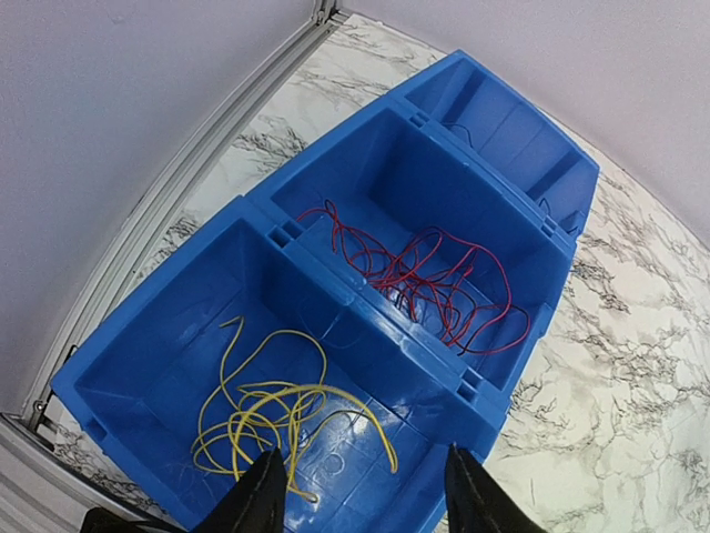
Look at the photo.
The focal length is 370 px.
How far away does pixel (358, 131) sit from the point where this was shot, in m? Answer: Roughly 0.267 m
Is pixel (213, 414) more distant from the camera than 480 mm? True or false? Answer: False
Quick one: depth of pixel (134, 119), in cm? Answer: Roughly 27.6 cm
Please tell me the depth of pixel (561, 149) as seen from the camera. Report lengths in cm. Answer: Roughly 35.2 cm
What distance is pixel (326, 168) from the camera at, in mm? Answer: Roughly 266 mm
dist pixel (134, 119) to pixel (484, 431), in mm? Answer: Roughly 372 mm
